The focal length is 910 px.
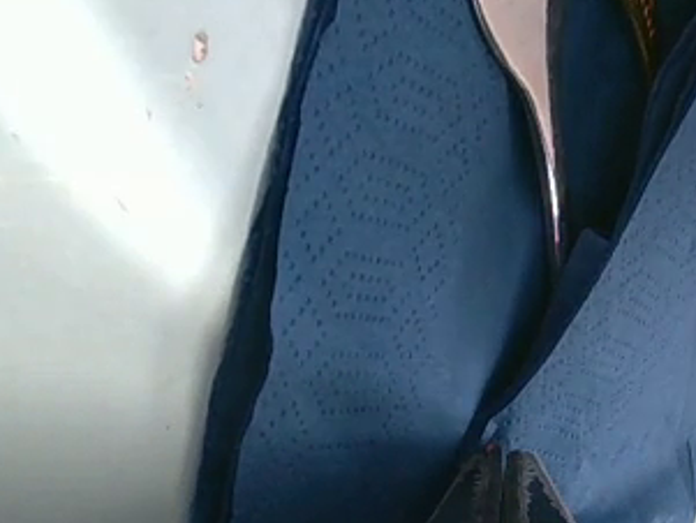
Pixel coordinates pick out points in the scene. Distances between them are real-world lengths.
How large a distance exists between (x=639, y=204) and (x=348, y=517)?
0.218 feet

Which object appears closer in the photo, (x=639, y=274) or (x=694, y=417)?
(x=639, y=274)

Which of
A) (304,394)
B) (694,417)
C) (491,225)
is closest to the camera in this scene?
(304,394)

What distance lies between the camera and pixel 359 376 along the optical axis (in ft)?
0.39

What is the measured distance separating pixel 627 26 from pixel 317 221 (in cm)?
6.8

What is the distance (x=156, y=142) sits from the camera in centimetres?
9.1

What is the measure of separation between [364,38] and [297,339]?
35 mm

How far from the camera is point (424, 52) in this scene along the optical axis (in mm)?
115

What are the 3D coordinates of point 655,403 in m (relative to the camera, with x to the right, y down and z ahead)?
(0.061, 0.028, 0.171)

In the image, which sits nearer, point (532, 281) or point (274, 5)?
point (274, 5)

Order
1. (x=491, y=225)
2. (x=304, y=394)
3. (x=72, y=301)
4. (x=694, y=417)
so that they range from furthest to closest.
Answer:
1. (x=694, y=417)
2. (x=491, y=225)
3. (x=304, y=394)
4. (x=72, y=301)

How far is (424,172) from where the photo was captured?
0.12 meters

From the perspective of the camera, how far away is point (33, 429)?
89 millimetres

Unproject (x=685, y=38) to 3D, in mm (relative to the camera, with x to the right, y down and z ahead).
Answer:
(53, -36, 141)

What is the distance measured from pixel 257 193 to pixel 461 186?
0.04 m

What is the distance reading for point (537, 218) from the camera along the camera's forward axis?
5.59 inches

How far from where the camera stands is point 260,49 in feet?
0.32

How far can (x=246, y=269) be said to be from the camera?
0.341 feet

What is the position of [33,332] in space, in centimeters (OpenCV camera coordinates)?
(-2.8, 0.7, 8.6)

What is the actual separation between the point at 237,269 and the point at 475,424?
2.27 inches

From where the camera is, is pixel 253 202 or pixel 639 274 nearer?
pixel 253 202

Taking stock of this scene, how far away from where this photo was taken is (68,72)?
83 millimetres
